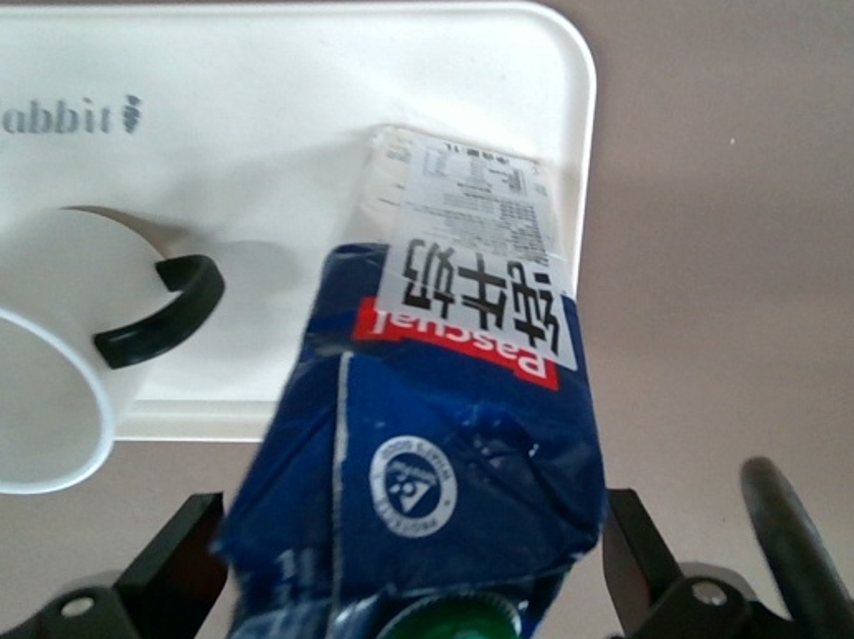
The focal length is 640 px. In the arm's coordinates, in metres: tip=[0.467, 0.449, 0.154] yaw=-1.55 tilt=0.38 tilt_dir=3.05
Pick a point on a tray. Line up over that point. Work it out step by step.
Tray: pixel (212, 126)
Going straight down, the gripper lands at: (442, 241)
Gap right in the image ≈ -0.097 m
Gap up in the image ≈ 0.057 m
Image right, in the arm's axes = (cos(yaw), sin(yaw)) = (cos(-1.55), sin(-1.55)) = (0.021, -1.000)
Image up, in the arm's axes = (-sin(yaw), cos(yaw)) = (1.000, 0.021)
Move = gap right × image right + gap up × image up = -0.097 × (0.021, -1.000) + 0.057 × (1.000, 0.021) = (0.055, 0.098) m
Target = tip + move = (0.467, 0.449) + (0.055, 0.098) = (0.522, 0.547) m
Distance to move = √(0.055² + 0.098²) = 0.112 m
Lined up already (within 0.02 m)? 0.112 ≥ 0.02, so no
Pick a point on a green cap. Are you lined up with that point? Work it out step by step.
Green cap: pixel (469, 628)
Going straight down, the gripper lands at: (442, 241)
Gap right in the image ≈ 0.015 m
Gap up in the image ≈ 0.029 m (measured in the arm's xy plane; from this camera angle, the point appears below the landing spot)
Image right, in the arm's axes = (cos(yaw), sin(yaw)) = (cos(-1.55), sin(-1.55)) = (0.021, -1.000)
Image up, in the arm's axes = (-sin(yaw), cos(yaw)) = (1.000, 0.021)
Move = gap right × image right + gap up × image up = 0.015 × (0.021, -1.000) + 0.029 × (1.000, 0.021) = (0.029, -0.014) m
Target = tip + move = (0.467, 0.449) + (0.029, -0.014) = (0.496, 0.435) m
Distance to move = √(0.029² + (-0.014)²) = 0.032 m
Lined up (within 0.02 m)? 0.032 ≥ 0.02, so no
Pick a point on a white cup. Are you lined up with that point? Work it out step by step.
White cup: pixel (35, 331)
Going straight down, the gripper lands at: (442, 241)
Gap right in the image ≈ -0.136 m
Gap up in the image ≈ 0.010 m (measured in the arm's xy plane; from this camera angle, the point appears below the landing spot)
Image right, in the arm's axes = (cos(yaw), sin(yaw)) = (cos(-1.55), sin(-1.55)) = (0.021, -1.000)
Image up, in the arm's axes = (-sin(yaw), cos(yaw)) = (1.000, 0.021)
Move = gap right × image right + gap up × image up = -0.136 × (0.021, -1.000) + 0.010 × (1.000, 0.021) = (0.007, 0.136) m
Target = tip + move = (0.467, 0.449) + (0.007, 0.136) = (0.474, 0.585) m
Distance to move = √(0.007² + 0.136²) = 0.136 m
Lined up (within 0.02 m)? 0.136 ≥ 0.02, so no
